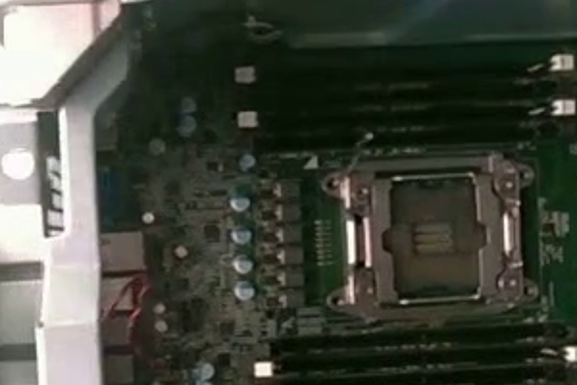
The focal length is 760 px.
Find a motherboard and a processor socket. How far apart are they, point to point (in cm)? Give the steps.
Motherboard: pixel (408, 295), depth ~ 36.0 cm
Processor socket: pixel (433, 226), depth ~ 36.0 cm
Offset in the image plane ~ 3.5 cm
Depth offset = 36.0 - 36.0 = 0.0 cm
Total distance = sqrt(offset in the image plane**2 + depth offset**2) = sqrt(3.5**2 + 0.0**2) = 3.5 cm
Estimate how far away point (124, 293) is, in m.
0.332
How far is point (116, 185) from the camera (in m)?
0.355
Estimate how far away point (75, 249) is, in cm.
22.3
